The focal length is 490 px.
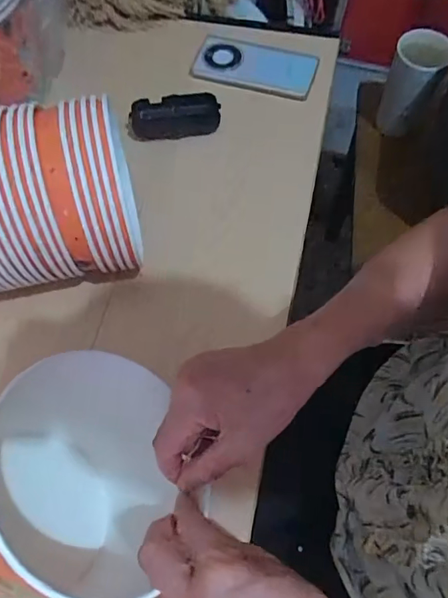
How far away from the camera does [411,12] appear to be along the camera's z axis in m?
1.178

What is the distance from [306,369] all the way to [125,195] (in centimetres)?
31.6

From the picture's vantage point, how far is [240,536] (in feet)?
1.364

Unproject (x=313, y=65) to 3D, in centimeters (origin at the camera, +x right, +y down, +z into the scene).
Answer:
(12.1, -31.2, 70.2)

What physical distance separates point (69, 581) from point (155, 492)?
0.313ft

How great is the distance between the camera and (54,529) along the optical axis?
379 mm

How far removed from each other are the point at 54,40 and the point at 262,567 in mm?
651

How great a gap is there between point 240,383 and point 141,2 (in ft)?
2.043

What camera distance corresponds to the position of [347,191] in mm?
1191

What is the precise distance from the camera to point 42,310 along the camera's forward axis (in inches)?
20.16

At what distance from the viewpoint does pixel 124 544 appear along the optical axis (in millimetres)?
379

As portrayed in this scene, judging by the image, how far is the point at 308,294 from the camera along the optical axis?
129.0 cm

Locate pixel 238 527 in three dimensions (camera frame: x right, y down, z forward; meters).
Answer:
(0.012, 0.208, 0.420)

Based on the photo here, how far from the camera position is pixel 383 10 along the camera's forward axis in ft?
3.819

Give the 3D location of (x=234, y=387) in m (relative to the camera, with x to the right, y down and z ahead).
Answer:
(0.006, 0.061, 0.311)

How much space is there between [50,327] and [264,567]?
327 millimetres

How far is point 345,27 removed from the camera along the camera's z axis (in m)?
1.207
